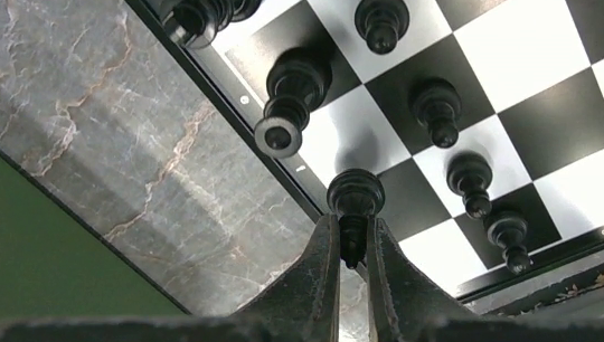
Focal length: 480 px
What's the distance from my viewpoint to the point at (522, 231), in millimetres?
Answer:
approximately 167 mm
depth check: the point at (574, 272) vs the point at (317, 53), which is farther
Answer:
the point at (574, 272)
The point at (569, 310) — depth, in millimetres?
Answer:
approximately 229 mm
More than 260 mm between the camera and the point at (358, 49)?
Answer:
nope
